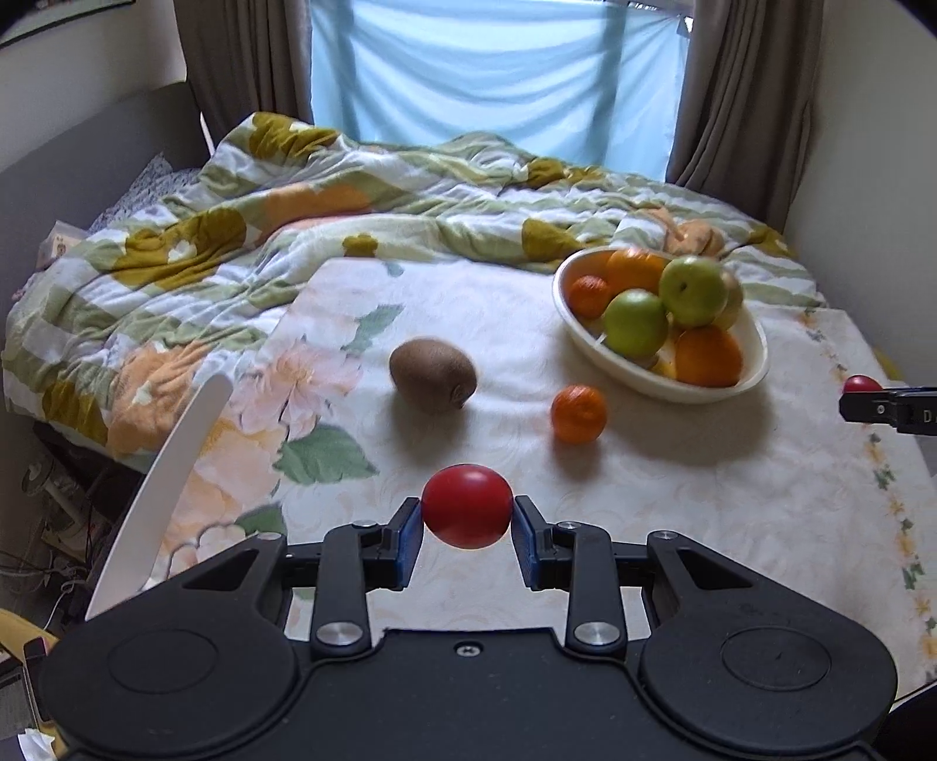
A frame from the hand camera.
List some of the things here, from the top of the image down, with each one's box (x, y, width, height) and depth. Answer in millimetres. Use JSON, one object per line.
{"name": "light blue curtain", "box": [310, 0, 379, 179], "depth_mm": 1138}
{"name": "floral bed comforter", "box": [2, 113, 821, 345], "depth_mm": 601}
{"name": "gray pillow", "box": [88, 153, 112, 81], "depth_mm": 927}
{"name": "white fruit bowl", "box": [552, 248, 217, 156], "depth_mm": 331}
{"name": "orange fruit", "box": [605, 248, 64, 47], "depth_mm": 350}
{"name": "green apple", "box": [659, 255, 70, 73], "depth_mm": 272}
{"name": "green apple", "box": [713, 268, 31, 63], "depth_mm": 316}
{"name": "orange fruit", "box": [566, 275, 47, 45], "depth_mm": 341}
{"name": "green apple", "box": [603, 289, 66, 69], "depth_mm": 304}
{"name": "orange fruit", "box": [674, 325, 70, 63], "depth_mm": 281}
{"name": "brown kiwi", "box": [389, 338, 88, 75], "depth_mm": 268}
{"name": "orange fruit", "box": [550, 385, 57, 59], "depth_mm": 262}

